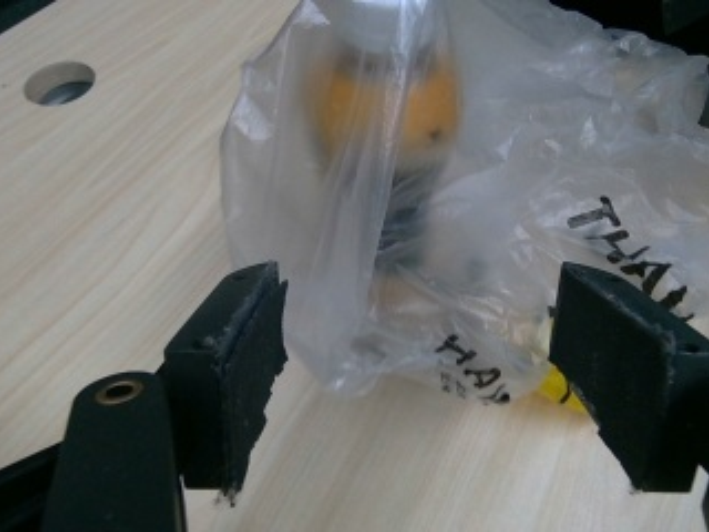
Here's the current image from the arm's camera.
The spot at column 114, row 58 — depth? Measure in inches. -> 15.0 inches from the camera.
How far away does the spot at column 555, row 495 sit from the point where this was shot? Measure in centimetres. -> Roughly 21.9 centimetres from the viewpoint.
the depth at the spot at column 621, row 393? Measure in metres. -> Depth: 0.078 metres.
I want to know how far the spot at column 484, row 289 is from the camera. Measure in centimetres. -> 22.0 centimetres from the camera.
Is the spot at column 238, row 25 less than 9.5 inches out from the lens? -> no
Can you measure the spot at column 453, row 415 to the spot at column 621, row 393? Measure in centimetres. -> Close to 16.9 centimetres.
